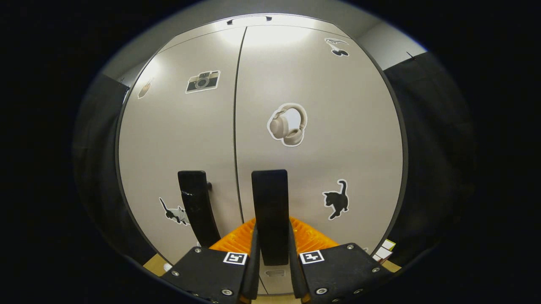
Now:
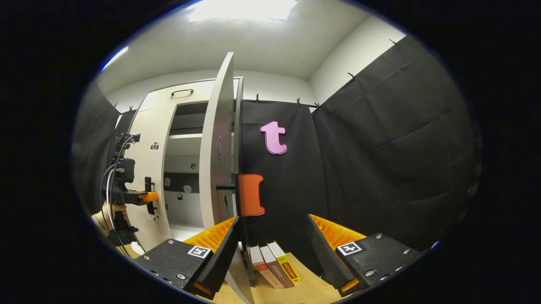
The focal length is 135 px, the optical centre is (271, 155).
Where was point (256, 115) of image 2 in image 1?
hidden
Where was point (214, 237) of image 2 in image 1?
on the gripper
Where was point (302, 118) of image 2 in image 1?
hidden
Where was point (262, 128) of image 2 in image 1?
hidden
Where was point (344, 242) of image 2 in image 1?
on the gripper
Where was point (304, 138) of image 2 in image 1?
hidden
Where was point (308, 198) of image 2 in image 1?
hidden
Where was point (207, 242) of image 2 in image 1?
on the gripper
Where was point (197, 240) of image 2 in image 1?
on the gripper
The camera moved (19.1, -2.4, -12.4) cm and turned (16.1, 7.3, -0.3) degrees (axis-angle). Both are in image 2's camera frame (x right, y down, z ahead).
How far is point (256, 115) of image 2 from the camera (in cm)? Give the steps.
In image 1: hidden, so can't triangulate
Estimated depth: about 71.7 cm
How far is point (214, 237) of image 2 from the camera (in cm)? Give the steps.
In image 1: it moves with the camera, so can't triangulate
Estimated depth: about 8.7 cm
